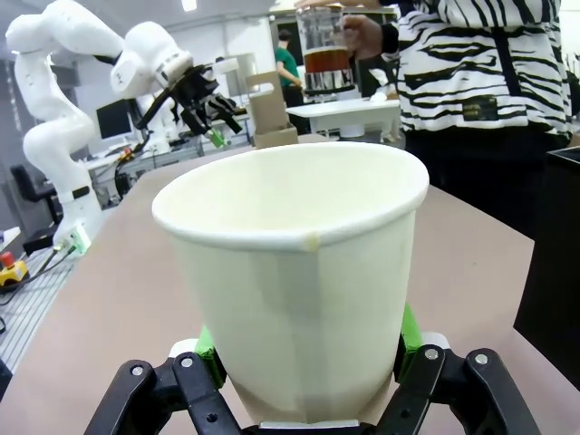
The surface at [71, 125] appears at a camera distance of 73.5 cm.
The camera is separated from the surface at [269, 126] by 73.7 cm.
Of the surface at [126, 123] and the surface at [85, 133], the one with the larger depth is the surface at [126, 123].
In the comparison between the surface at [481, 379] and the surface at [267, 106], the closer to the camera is the surface at [481, 379].
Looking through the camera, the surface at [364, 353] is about 8.8 cm away.
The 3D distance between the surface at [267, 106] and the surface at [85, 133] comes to 54.2 cm.
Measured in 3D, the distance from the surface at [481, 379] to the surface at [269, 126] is 72.0 cm.
